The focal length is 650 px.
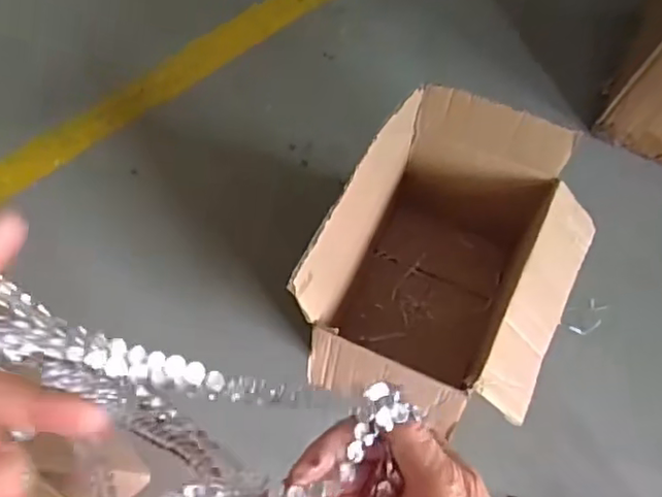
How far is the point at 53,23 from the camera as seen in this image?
69.38 inches

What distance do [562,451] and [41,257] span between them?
1.149 meters

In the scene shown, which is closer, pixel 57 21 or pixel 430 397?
pixel 430 397

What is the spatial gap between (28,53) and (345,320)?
1.178 m

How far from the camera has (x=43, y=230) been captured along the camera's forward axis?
1.397 m

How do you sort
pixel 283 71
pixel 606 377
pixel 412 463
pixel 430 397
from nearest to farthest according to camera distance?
pixel 412 463 < pixel 430 397 < pixel 606 377 < pixel 283 71

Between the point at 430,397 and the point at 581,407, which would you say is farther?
the point at 581,407

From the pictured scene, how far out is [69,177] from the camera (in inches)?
56.72

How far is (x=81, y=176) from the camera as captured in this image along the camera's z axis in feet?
4.744

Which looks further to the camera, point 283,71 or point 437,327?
point 283,71

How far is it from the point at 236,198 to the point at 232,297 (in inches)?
8.41

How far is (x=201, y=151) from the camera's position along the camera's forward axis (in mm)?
1430

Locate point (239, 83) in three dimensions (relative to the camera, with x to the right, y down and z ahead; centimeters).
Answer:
(-20.5, -37.1, 145.9)

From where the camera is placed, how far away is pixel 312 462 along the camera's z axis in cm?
30.4

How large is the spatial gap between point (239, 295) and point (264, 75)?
0.510 m

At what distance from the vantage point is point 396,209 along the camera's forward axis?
4.475ft

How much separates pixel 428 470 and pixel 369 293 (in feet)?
3.425

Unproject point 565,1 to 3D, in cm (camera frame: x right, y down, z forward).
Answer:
(60.6, -63.8, 167.9)

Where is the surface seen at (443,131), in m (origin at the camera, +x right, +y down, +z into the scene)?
(0.199, -0.206, 1.145)

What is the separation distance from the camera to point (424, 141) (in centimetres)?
119.7

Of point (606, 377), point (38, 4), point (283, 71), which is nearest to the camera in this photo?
point (606, 377)

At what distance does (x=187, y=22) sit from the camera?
1.814 m

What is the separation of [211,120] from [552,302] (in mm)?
812
